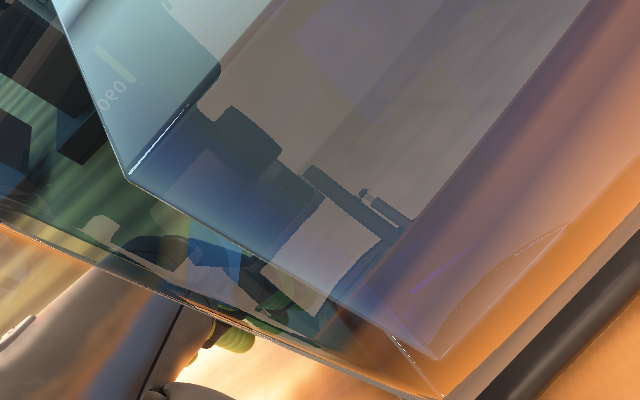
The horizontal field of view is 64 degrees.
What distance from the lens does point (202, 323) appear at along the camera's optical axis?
12.0 centimetres

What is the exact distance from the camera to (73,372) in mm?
82

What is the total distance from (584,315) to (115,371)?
14.8 cm

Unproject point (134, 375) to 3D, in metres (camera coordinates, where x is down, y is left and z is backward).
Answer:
(0.031, 0.033, -0.090)

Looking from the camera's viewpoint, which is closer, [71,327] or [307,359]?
[71,327]

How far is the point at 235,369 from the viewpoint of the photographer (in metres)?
0.27

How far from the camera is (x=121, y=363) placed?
90mm

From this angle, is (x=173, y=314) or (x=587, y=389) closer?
(x=173, y=314)

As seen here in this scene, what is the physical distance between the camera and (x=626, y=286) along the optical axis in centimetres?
16.7

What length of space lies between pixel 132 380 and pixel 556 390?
148mm

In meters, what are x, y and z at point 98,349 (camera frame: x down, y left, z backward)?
(0.026, 0.039, -0.089)

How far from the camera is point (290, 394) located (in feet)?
0.79

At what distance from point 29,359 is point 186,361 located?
0.04 meters

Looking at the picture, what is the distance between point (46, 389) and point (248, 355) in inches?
7.76

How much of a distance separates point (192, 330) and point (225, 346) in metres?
0.11

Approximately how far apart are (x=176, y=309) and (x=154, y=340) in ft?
0.04

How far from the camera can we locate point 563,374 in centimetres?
17.7

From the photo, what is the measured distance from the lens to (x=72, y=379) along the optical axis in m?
0.08

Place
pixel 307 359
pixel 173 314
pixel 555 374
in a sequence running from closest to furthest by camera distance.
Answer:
pixel 173 314 < pixel 555 374 < pixel 307 359

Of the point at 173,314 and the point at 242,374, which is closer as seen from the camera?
the point at 173,314

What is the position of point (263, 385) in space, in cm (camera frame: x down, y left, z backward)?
(9.1, 2.8, -25.2)

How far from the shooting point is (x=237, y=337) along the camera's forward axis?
21.7 cm

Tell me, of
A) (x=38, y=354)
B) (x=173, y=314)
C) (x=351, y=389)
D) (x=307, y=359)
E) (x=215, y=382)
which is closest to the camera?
(x=38, y=354)
